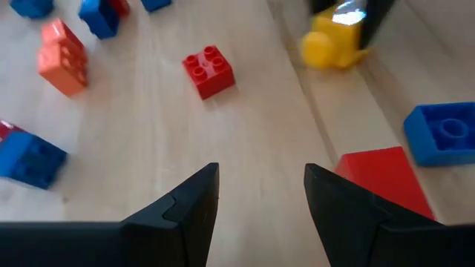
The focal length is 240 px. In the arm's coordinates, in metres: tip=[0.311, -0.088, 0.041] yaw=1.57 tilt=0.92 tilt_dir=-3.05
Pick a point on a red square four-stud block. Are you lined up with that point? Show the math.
Red square four-stud block: at (209, 70)
Where the gripper would land if lowered vertically: (264, 207)
Offset right in the image ≈ -0.037 m
Offset up in the image ≈ 0.099 m
Image right, in the arm's axes = (cos(yaw), sin(yaw)) = (cos(1.57), sin(1.57)) = (0.001, 1.000)
Image up, in the arm's axes = (-sin(yaw), cos(yaw)) = (-1.000, 0.001)
Move = offset right × image right + offset up × image up = -0.037 × (0.001, 1.000) + 0.099 × (-1.000, 0.001) = (-0.099, -0.037) m
New position = tip + move = (0.311, -0.088) + (-0.099, -0.037) = (0.212, -0.125) m
Length of the move = √((-0.099)² + (-0.037)²) = 0.106 m
Lined up (within 0.02 m)? 0.106 ≥ 0.02, so no
